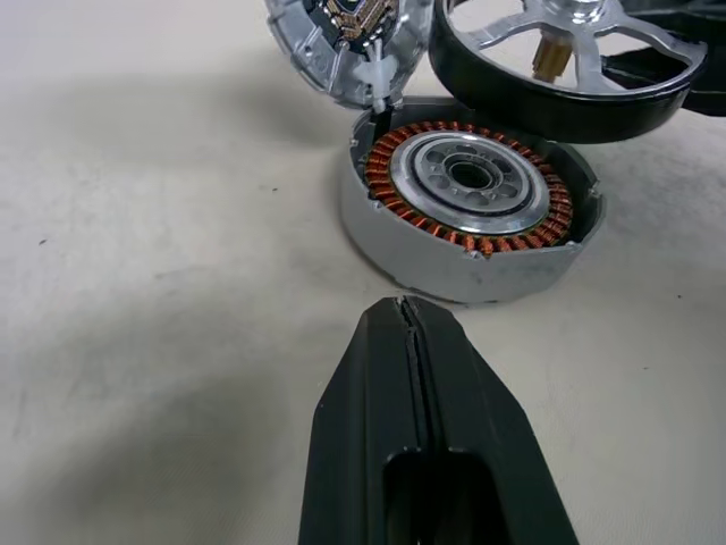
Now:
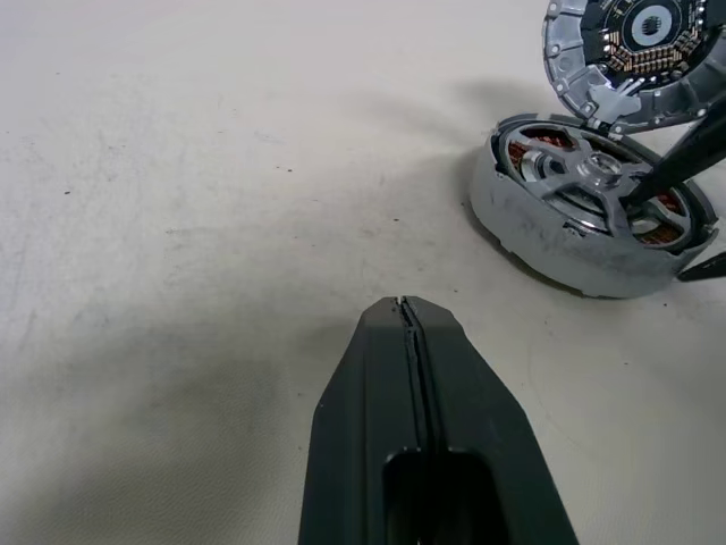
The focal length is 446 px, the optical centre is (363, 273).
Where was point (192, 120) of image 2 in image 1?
[168, 142]
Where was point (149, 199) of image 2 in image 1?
[133, 240]
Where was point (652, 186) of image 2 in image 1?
moved
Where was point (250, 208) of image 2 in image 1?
[243, 239]
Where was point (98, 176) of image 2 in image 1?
[74, 219]
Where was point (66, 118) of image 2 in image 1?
[30, 153]
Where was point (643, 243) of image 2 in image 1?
moved
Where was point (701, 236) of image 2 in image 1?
moved
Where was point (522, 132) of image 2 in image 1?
moved
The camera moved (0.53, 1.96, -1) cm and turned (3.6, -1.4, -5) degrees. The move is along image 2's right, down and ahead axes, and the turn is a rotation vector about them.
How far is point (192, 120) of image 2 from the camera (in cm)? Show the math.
In image 1: (168, 142)
Lens distortion: small
Corrected for the turn = (168, 142) rotated by (-3.6, 1.4, 5) degrees = (195, 158)
Parallax in y = 158 − 120 = 38 px
Pixels from centre = 158 − 273 = -115 px
Depth = (focal length × move down − pixels from centre × move ahead) / parallax = (446 × 1.96 − (-115) × (-1)) / 38 = (874.16 − 115) / 38 = 759.16 / 38 = 20.0 cm
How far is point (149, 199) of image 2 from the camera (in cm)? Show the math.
In image 1: (133, 240)
Lens distortion: small
Corrected for the turn = (133, 240) rotated by (-3.6, 1.4, 5) degrees = (150, 249)
Parallax in y = 249 − 199 = 50 px
Pixels from centre = 249 − 273 = -24 px
Depth = (focal length × move down − pixels from centre × move ahead) / parallax = (446 × 1.96 − (-24) × (-1)) / 50 = (874.16 − 24) / 50 = 850.16 / 50 = 17.0 cm
